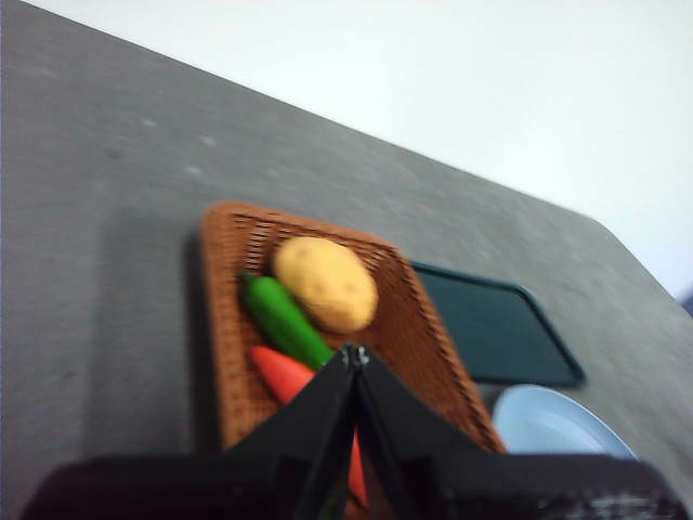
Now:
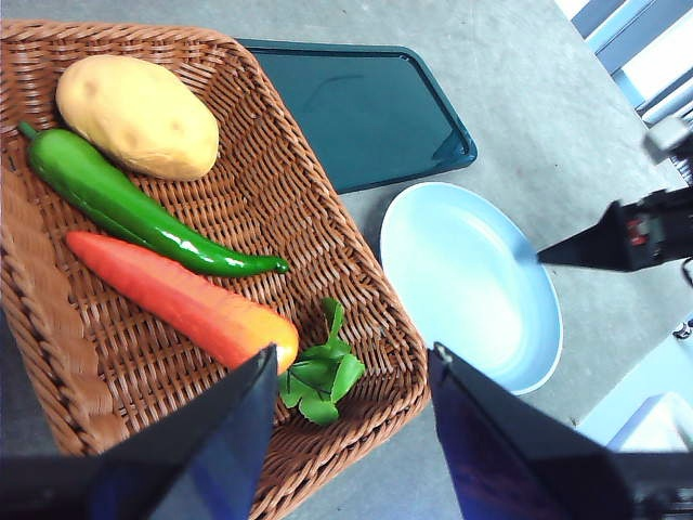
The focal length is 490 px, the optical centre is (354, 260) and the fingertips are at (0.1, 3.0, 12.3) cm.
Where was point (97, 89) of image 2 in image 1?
[307, 253]
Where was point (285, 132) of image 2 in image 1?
[423, 310]
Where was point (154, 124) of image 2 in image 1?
[336, 282]
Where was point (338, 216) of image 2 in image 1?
[461, 379]
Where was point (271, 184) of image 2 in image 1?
[407, 348]
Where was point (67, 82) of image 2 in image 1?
[285, 248]
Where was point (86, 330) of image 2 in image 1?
[252, 420]
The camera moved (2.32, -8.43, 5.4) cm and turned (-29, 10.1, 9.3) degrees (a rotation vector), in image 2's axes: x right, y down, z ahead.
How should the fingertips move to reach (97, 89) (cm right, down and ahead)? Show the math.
In image 1: (307, 253)
Lens distortion: small
Without the rotation = (307, 253) rotated by (29, -10.1, -9.3) degrees = (178, -8)
Shift in y = -8 - 89 = -97 px
Pixels from centre = -8 - 260 = -268 px
Depth = (focal length · move down - pixels from centre · move ahead) / shift = (490 · (-8.43) - (-268) · 5.4) / (-97) = (-4130.7 - (-1447.2)) / (-97) = -2683.5 / (-97) = 27.7 cm
Right of the camera ≈ -14.4 cm
Down from the camera ≈ -9.6 cm
From the fingertips = (right, down, depth) - fingertips = (-14.4, -9.6, 27.7) - (0.1, 3.0, 12.3) = (-14.5, -12.6, 15.4) cm
Between the fingers? no
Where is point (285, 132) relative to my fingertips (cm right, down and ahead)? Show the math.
In image 1: (423, 310)
Lens distortion: small
Without the rotation = (423, 310) rotated by (29, -10.1, -9.3) degrees = (323, 46)
Shift in y = 46 - 132 = -86 px
Pixels from centre = 46 - 260 = -214 px
Depth = (focal length · move down - pixels from centre · move ahead) / shift = (490 · (-8.43) - (-214) · 5.4) / (-86) = (-4130.7 - (-1155.6)) / (-86) = -2975.1 / (-86) = 34.6 cm
Right of the camera = (x - centre x) · depth / focal length = (285 - 354) · 34.6 / 490 = -4.9 cm
Down from the camera = (y - centre y) · depth / focal length = (132 - 260) · 34.6 / 490 = -9.0 cm
From the fingertips = (right, down, depth) - fingertips = (-4.9, -9.0, 34.6) - (0.1, 3.0, 12.3) = (-5.0, -12.0, 22.3) cm
Between the fingers? no
